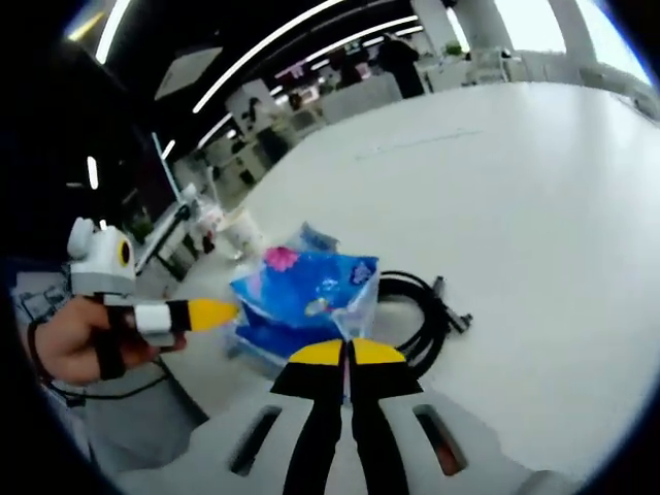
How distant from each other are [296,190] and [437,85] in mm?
2900

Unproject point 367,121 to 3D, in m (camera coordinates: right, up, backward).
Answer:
(0.114, 0.481, -0.770)

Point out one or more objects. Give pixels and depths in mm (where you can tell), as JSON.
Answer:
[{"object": "tissue packet", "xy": [307, 292], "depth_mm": 174}, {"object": "coiled black cable", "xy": [422, 315]}]

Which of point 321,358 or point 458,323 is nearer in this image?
point 321,358

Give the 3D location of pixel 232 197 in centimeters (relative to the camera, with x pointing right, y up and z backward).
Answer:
(-219.8, 92.3, -407.3)

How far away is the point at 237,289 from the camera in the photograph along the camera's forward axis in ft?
0.588

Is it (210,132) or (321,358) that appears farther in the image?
(210,132)

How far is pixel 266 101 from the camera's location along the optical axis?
135.98 inches

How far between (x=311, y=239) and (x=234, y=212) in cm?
18.9

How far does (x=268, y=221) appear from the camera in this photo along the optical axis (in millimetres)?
469

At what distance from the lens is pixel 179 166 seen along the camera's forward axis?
371.8cm

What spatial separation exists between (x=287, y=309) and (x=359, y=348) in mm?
89

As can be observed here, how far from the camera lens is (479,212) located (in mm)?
215

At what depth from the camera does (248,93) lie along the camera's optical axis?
3320 millimetres

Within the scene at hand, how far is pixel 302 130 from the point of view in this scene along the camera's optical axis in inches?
111.62

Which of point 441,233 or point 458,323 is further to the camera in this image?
point 441,233

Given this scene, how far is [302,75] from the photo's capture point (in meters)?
2.774

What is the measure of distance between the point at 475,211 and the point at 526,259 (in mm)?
88
